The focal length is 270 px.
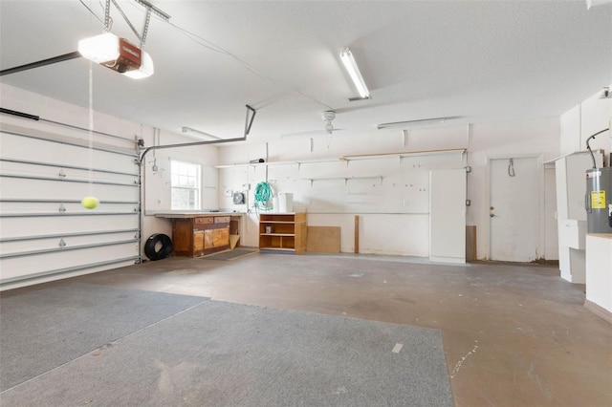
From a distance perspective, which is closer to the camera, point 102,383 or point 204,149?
point 102,383

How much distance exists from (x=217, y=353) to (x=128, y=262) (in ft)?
14.8

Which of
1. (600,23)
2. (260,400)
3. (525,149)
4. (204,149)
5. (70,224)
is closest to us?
(260,400)

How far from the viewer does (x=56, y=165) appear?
446 cm

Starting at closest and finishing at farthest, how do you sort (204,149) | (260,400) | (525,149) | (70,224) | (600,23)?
1. (260,400)
2. (600,23)
3. (70,224)
4. (525,149)
5. (204,149)

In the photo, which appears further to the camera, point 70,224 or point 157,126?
point 157,126

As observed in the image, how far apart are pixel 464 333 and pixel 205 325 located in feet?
7.98

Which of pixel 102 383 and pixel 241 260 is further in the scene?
pixel 241 260

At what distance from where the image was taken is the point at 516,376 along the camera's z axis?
6.14ft

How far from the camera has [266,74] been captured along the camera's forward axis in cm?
366

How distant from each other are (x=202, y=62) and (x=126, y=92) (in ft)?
5.78

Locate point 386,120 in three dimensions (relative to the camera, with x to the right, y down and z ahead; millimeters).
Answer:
(1679, -1719, 5695)

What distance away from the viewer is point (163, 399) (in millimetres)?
1646

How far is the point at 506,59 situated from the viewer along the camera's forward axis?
10.7 feet

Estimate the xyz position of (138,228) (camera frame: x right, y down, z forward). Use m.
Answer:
(-3.55, 0.54, 5.80)

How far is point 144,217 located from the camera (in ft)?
19.7

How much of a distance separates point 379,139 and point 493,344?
517cm

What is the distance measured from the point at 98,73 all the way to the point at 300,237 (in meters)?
4.98

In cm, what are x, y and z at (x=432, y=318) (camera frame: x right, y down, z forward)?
(131, 119, 283)

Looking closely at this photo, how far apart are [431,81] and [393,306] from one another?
3.09 meters

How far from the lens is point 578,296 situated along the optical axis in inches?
138

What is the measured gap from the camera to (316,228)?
23.7 ft

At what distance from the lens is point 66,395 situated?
169 cm
